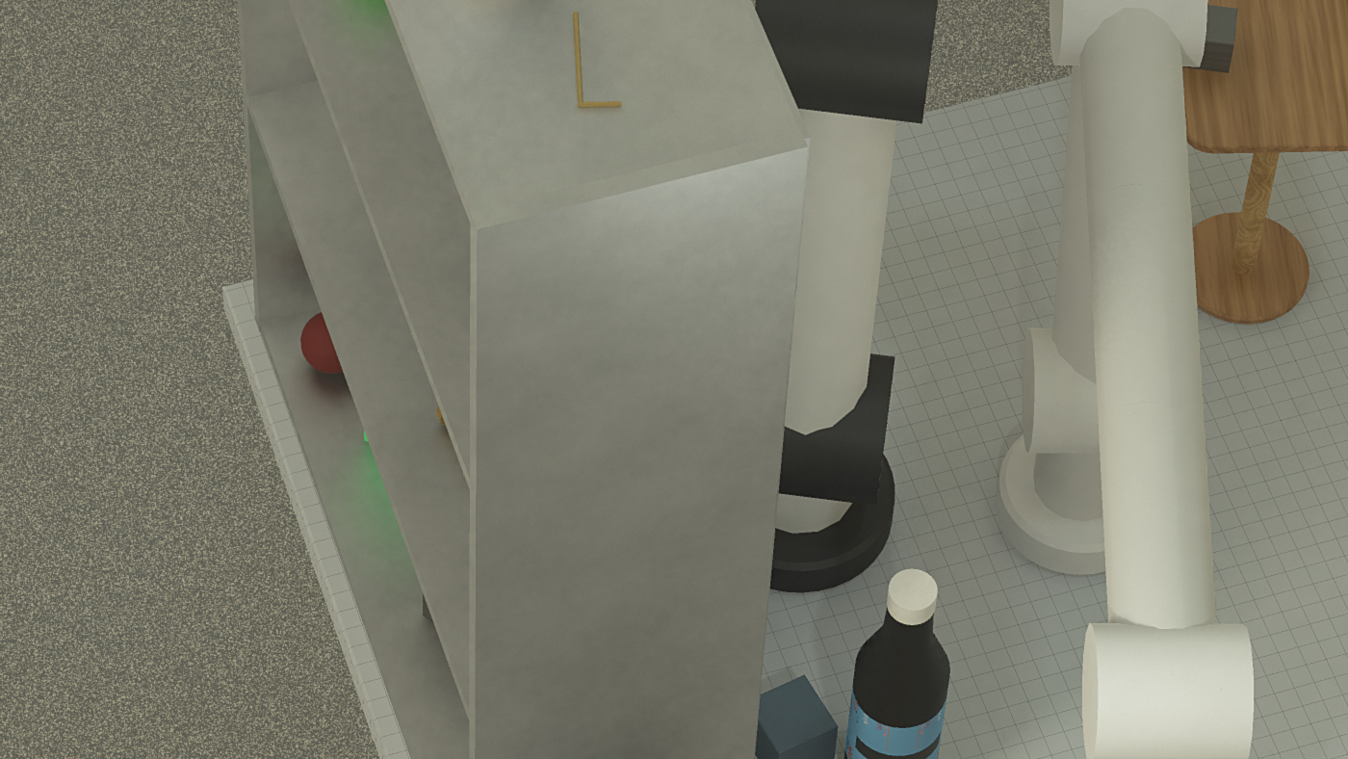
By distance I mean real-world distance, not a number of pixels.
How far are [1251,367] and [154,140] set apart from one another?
1.53 metres

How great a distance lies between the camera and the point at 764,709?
11.188ft

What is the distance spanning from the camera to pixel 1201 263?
3.67m

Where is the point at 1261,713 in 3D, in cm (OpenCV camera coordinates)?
(38.6, 21.9, 347.2)

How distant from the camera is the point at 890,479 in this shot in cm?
352.6

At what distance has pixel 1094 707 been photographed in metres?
3.02

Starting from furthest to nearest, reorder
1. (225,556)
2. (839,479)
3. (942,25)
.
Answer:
(942,25) > (225,556) > (839,479)

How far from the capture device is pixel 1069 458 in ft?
11.34

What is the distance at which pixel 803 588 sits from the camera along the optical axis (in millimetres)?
3504

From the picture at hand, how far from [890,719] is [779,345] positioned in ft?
1.56

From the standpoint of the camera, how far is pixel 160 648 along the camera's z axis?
4.56 m

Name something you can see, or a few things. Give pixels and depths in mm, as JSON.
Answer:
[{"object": "block", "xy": [794, 723], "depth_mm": 3405}, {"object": "bottle", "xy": [900, 678], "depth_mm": 3290}]

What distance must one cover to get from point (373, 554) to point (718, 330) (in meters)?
0.68

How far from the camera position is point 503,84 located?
2.78 m

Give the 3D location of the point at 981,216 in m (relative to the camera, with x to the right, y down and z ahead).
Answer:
(0.215, -0.114, 3.693)

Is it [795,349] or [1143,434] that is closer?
[1143,434]

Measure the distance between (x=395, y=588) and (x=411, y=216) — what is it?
50.9 cm

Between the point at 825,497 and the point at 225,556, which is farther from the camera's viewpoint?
the point at 225,556
